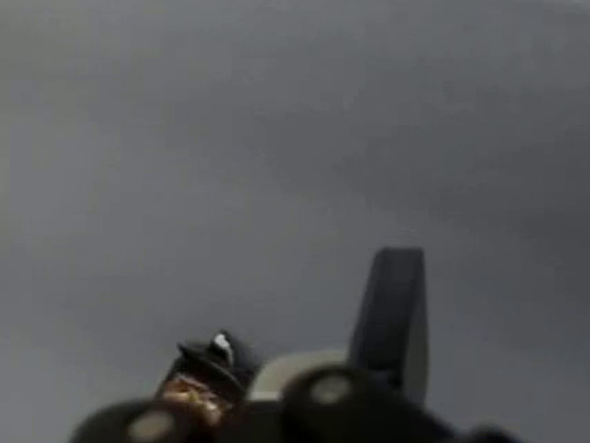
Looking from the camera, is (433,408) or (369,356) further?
(433,408)

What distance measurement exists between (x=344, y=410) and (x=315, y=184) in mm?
243

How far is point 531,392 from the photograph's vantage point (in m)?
0.369

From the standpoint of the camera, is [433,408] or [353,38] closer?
[353,38]

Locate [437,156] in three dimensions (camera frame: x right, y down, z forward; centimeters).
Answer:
(4.8, -2.2, 34.1)

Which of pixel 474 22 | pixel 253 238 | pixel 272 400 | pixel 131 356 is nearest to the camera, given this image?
pixel 272 400

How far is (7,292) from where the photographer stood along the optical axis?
382 millimetres

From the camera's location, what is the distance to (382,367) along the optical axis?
125mm

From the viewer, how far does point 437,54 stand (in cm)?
32.8

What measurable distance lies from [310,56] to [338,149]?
3.3 cm

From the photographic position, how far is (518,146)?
33.6 cm

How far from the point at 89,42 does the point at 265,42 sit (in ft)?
0.184

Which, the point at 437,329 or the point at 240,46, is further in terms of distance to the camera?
the point at 437,329

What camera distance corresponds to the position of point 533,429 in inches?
14.77

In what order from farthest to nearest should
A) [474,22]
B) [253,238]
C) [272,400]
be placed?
[253,238], [474,22], [272,400]

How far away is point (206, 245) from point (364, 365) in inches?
9.59

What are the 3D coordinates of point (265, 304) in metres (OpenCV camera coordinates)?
(-0.009, 0.029, 0.371)

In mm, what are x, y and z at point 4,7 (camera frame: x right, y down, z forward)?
(-90, -68, 344)

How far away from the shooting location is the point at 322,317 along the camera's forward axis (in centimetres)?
36.9

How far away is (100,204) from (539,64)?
0.512 feet

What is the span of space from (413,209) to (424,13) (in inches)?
2.68

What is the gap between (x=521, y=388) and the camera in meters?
0.369

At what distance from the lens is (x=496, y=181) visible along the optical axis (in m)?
0.341
